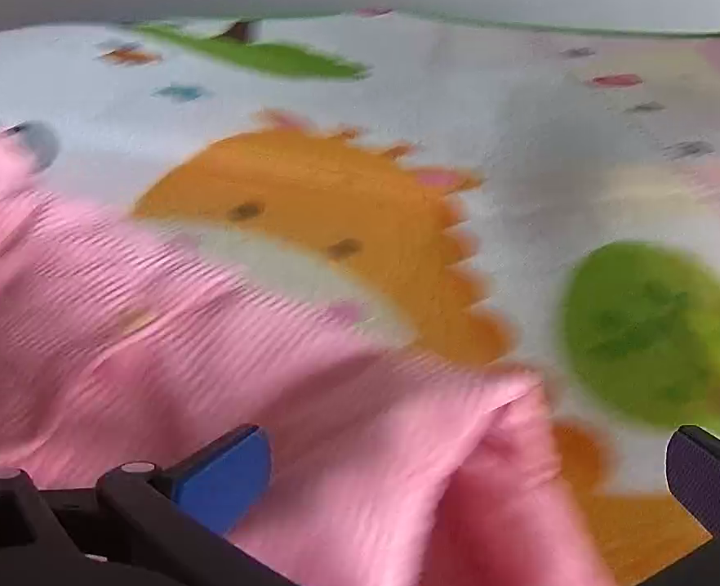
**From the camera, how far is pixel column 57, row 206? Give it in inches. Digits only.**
9.0

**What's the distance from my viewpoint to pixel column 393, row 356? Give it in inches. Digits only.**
8.7

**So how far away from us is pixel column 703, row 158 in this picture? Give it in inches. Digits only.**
17.4

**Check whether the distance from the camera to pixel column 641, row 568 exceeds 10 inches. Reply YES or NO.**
NO

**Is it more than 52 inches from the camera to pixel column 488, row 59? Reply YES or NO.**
NO

